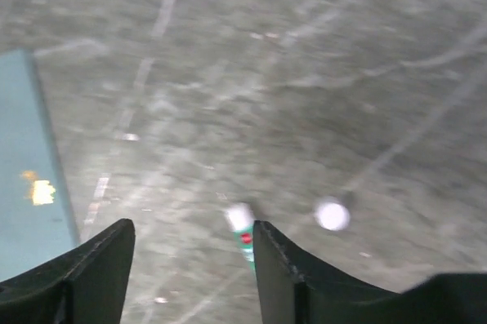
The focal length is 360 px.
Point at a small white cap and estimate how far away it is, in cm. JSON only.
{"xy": [332, 213], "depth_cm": 24.5}
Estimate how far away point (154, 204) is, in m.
0.293
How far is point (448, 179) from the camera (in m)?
0.245
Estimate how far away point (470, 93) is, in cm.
23.2
